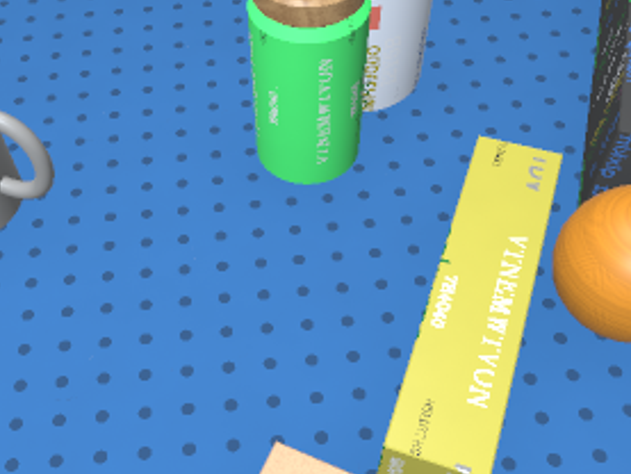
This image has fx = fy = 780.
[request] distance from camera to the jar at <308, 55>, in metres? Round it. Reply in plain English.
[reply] In camera coordinates, the jar at <308, 55> has a depth of 0.38 m.
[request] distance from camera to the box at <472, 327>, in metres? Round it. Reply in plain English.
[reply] In camera coordinates, the box at <472, 327> has a depth of 0.36 m.
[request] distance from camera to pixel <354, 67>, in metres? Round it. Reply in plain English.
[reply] In camera coordinates, pixel <354, 67> has a depth of 0.40 m.
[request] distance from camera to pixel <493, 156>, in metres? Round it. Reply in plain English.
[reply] In camera coordinates, pixel <493, 156> has a depth of 0.42 m.
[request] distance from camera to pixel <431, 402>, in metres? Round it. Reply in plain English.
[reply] In camera coordinates, pixel <431, 402> has a depth of 0.33 m.
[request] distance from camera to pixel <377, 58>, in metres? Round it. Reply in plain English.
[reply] In camera coordinates, pixel <377, 58> has a depth of 0.46 m.
